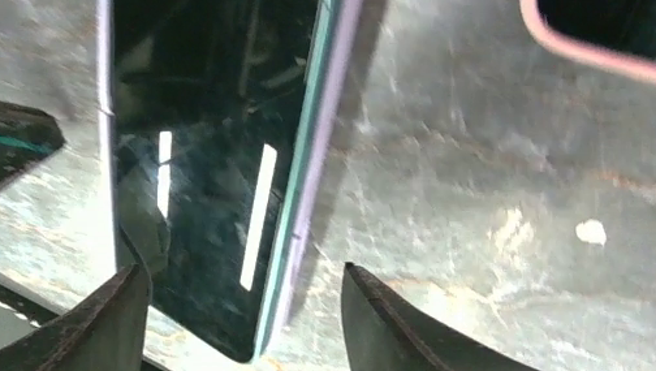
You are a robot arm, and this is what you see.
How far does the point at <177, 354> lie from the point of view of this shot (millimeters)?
248 millimeters
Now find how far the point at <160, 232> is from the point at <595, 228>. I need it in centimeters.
13.5 centimeters
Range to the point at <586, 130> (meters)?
0.147 meters
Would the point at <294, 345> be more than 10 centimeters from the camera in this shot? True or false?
true
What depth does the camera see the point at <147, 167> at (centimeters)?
18.2 centimeters
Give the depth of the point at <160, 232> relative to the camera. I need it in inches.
7.6 inches
